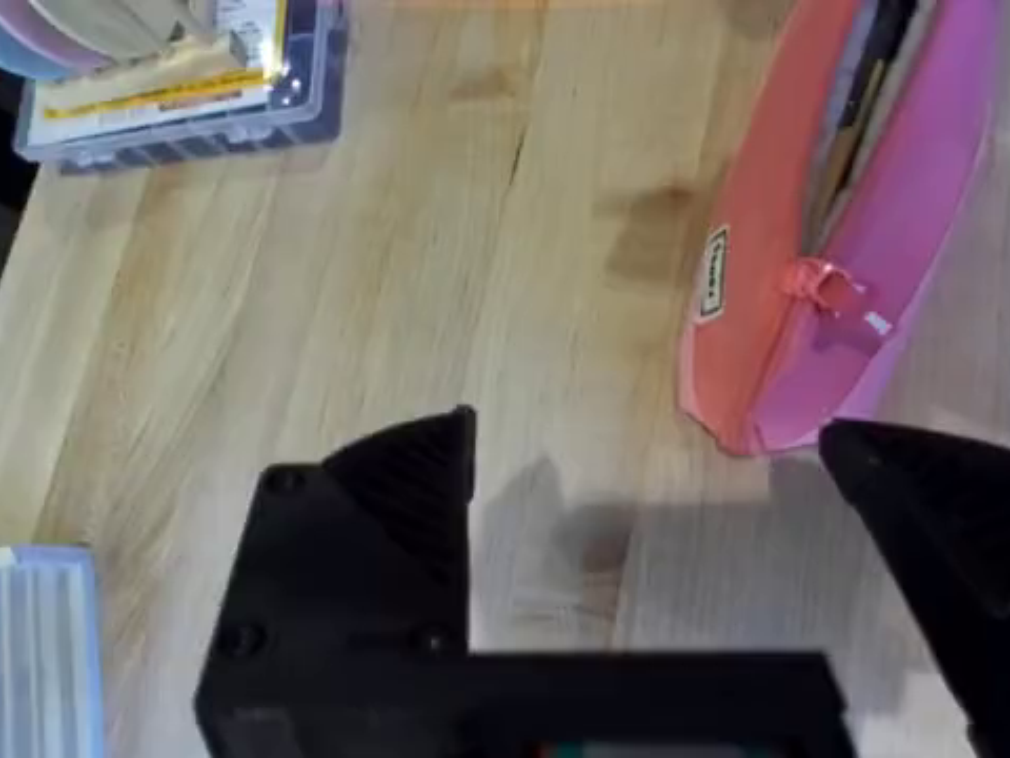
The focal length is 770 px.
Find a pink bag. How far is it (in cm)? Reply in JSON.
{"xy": [802, 318], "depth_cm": 25.2}
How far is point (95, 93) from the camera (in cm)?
43.9
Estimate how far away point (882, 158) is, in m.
0.252
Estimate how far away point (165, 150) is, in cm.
45.1
